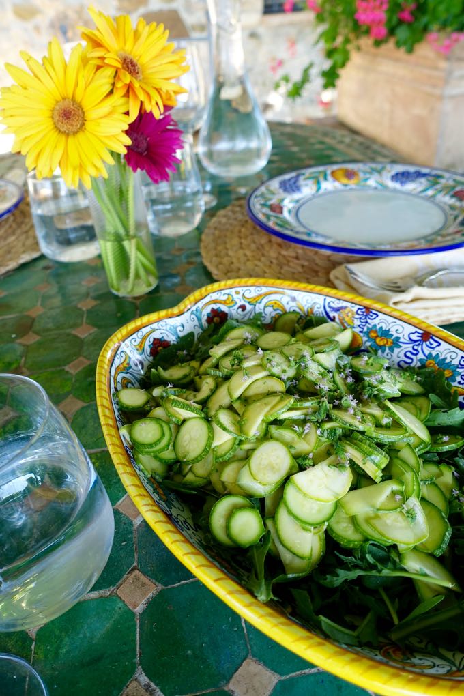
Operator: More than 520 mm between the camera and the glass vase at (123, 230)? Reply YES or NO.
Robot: YES
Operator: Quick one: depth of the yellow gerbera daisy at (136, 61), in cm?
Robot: Its depth is about 59.0 cm.
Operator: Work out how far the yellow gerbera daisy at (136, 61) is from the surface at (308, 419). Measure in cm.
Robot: About 34.6 cm apart.
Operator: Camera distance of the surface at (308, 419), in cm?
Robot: It's roughly 49.0 cm from the lens.
